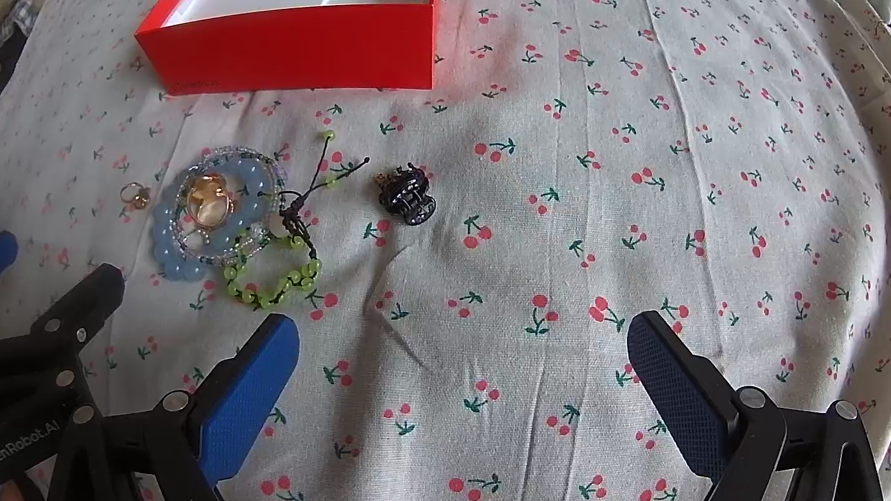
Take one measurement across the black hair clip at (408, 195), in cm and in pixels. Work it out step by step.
True size ≈ 2.3 cm
Endpoints: (381, 205), (429, 188)
Apparent size = √((429 − 381)² + (205 − 188)²) = 51 px
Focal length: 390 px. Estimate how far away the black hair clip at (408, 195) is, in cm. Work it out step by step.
Depth = focal length × true size ÷ apparent size = 390 × 2.3 ÷ 51 = 17.6 cm
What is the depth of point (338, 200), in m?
0.18
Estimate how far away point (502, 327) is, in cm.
14.5
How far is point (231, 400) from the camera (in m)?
0.06
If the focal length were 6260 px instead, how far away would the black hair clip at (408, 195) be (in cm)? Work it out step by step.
Depth = focal length × true size ÷ apparent size = 6260 × 2.3 ÷ 51 = 282.3 cm
